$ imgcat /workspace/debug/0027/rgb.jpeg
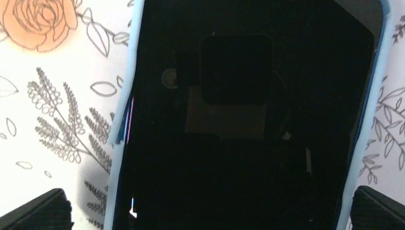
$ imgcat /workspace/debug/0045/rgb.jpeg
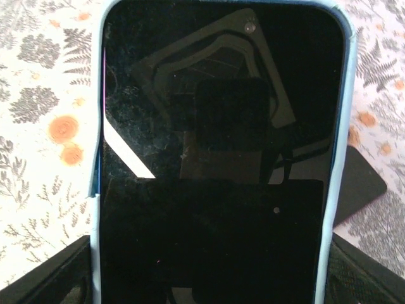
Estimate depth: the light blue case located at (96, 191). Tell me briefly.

The camera is 0.082 meters from the light blue case located at (96, 191).

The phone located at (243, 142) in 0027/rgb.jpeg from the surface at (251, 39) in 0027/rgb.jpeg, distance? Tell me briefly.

Straight line: 0.034 meters.

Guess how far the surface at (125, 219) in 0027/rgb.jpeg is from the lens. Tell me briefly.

About 0.104 meters.

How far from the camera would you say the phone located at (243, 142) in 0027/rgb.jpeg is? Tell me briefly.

Its depth is about 0.096 meters.

